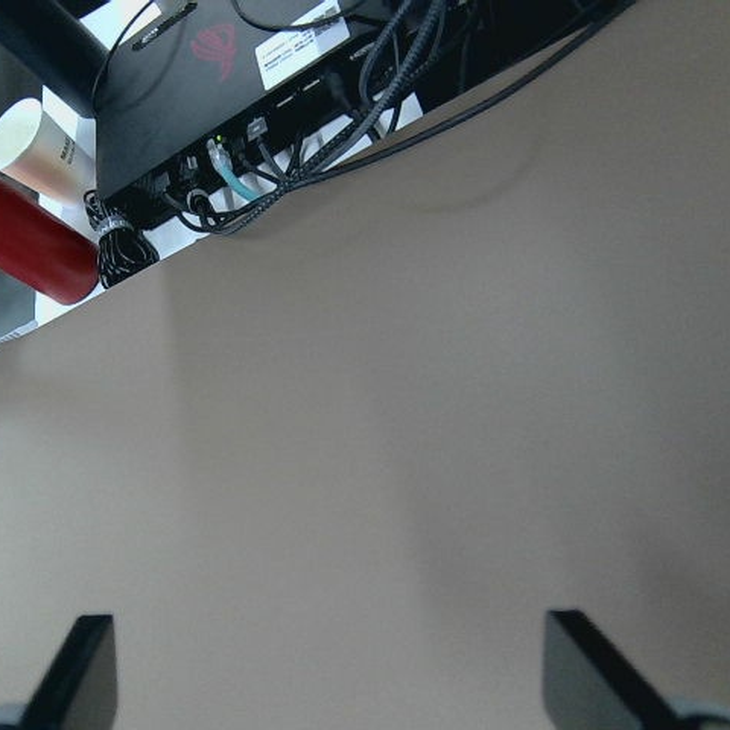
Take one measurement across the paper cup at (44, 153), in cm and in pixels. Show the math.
True size ≈ 5.6 cm
Endpoints: (29, 186), (58, 127)
Apparent size = √((58 - 29)² + (186 - 127)²) = 66 px
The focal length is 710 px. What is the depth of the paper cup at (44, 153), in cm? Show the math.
Distance from the camera = focal length × true size / apparent size = 710 × 5.6 / 66 = 60.2 cm
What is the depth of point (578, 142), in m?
0.338
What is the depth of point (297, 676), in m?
0.319
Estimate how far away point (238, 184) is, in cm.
49.9
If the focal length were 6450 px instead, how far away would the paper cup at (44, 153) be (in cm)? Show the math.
Distance from the camera = focal length × true size / apparent size = 6450 × 5.6 / 66 = 547.3 cm
